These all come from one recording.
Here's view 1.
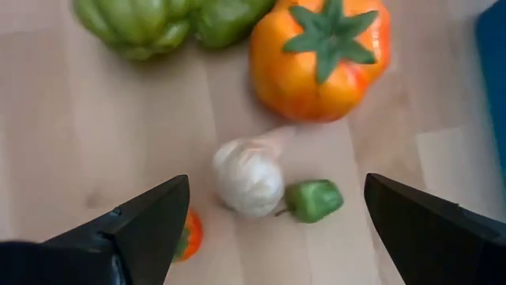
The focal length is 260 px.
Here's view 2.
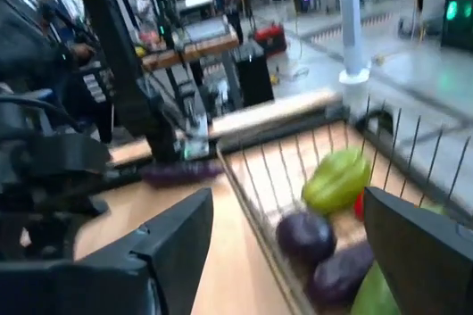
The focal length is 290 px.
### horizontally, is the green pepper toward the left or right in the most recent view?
Right

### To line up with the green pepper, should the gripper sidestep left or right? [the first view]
Left

